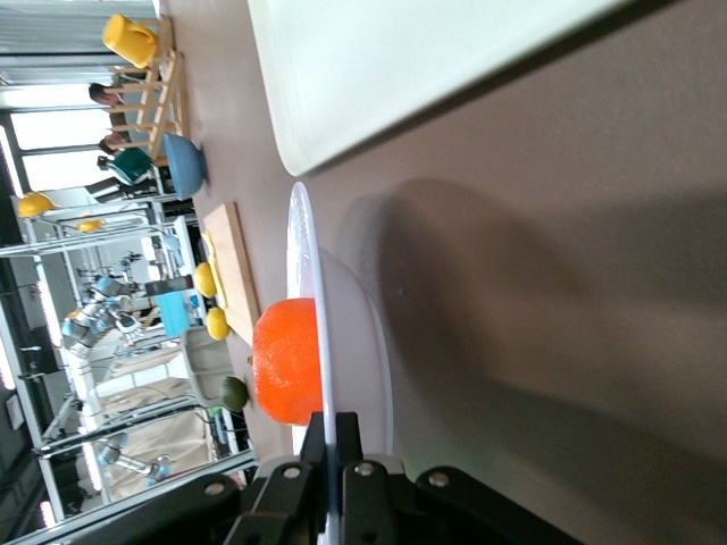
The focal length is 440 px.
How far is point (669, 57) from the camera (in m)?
0.110
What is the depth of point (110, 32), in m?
0.826
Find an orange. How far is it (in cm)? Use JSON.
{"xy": [286, 366], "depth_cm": 20.1}
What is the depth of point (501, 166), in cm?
16.9
